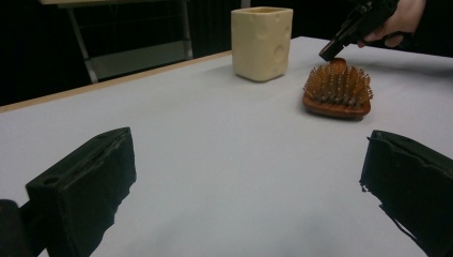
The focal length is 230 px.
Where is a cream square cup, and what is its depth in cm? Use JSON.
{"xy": [262, 24], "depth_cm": 35.2}
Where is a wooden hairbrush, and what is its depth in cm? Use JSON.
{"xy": [339, 93], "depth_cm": 29.3}
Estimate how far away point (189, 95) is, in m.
0.374
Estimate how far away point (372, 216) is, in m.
0.173
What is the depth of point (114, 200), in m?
0.077
